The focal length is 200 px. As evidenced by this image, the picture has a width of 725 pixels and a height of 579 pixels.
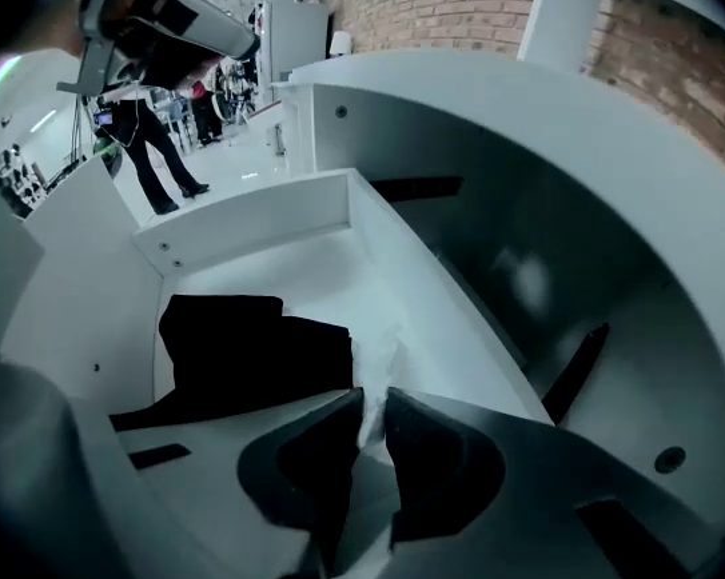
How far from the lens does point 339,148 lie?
203 mm

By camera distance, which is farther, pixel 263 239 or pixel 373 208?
pixel 263 239

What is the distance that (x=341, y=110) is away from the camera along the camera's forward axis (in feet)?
0.56

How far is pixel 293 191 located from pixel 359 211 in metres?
0.08

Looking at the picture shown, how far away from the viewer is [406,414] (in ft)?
0.28

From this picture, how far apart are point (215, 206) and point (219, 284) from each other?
0.287 ft

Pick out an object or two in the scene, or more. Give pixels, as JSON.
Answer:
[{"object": "white wad", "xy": [381, 356]}]

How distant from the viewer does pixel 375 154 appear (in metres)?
0.22

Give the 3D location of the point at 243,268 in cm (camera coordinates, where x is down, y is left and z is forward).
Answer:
(-2.4, 13.9, 22.0)

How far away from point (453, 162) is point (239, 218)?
0.951 ft

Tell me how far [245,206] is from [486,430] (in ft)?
0.88

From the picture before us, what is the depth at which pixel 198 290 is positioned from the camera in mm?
204

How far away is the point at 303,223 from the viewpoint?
0.24 metres

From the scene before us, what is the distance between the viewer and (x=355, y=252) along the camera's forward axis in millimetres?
237

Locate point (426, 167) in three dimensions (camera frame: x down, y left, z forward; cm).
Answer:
(-16.8, -8.6, 24.5)

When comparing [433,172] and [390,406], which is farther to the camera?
[433,172]

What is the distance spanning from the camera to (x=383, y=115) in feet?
0.60

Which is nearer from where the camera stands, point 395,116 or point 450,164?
point 395,116
